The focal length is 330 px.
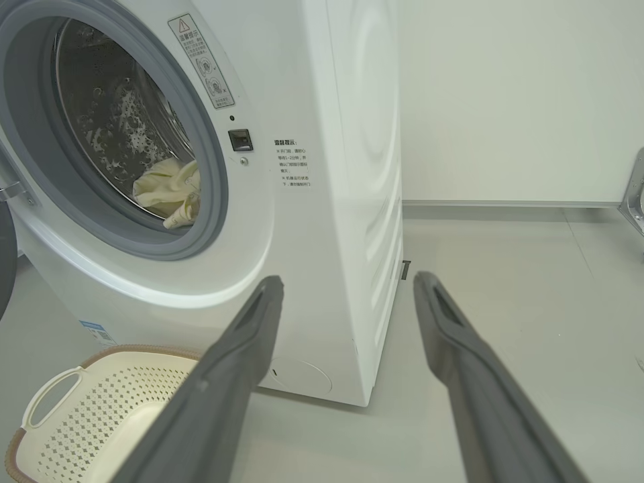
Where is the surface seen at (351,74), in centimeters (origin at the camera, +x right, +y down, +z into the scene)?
(3.0, -16.7, 32.8)

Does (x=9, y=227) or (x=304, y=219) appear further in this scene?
(x=9, y=227)

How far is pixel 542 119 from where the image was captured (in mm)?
692

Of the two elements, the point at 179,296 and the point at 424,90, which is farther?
the point at 424,90

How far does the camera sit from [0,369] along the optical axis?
0.760m

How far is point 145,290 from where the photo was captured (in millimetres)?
527

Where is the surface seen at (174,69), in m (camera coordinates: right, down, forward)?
(-0.134, -0.157, 0.310)

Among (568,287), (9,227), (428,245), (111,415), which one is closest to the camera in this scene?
(9,227)

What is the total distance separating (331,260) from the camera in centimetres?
35.4

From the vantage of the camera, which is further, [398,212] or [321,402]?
[398,212]

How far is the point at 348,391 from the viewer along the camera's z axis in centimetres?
49.6

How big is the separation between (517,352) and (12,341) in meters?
1.117

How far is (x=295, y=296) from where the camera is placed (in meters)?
0.406

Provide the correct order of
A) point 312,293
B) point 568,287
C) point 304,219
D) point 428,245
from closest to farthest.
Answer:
point 304,219 → point 312,293 → point 568,287 → point 428,245

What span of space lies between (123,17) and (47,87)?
24.6cm

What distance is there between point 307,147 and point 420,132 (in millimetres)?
559

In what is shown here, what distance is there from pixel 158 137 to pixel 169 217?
163mm

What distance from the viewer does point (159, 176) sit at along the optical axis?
21.47 inches

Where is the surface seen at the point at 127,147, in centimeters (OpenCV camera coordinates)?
(-31.5, -15.2, 55.9)

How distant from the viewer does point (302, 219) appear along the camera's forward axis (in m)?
0.335

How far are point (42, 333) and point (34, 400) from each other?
0.416 m

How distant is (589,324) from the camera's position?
0.577 meters

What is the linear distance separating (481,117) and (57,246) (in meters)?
0.836
